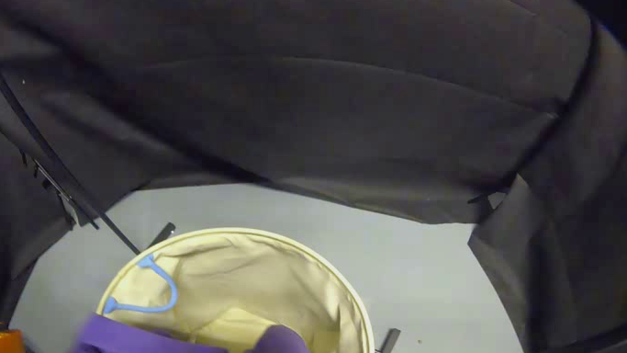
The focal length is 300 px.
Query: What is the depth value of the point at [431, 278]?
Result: Roughly 91.9 centimetres from the viewpoint.
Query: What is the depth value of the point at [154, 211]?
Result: Roughly 100.3 centimetres from the viewpoint.
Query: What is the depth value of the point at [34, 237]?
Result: Roughly 73.8 centimetres from the viewpoint.
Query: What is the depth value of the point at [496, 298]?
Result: Roughly 88.5 centimetres from the viewpoint.
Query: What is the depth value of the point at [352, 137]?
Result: Roughly 85.4 centimetres from the viewpoint.
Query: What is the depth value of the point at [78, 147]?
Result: Roughly 75.6 centimetres from the viewpoint.
